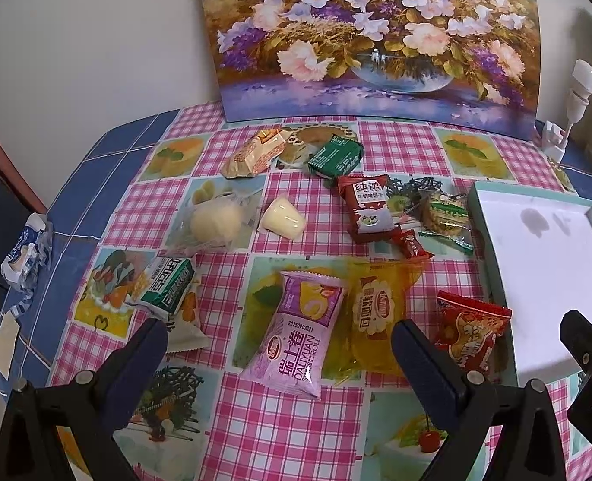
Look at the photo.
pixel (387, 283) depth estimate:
18.7 cm
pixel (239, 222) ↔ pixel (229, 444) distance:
22.0 cm
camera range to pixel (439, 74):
31.7 cm
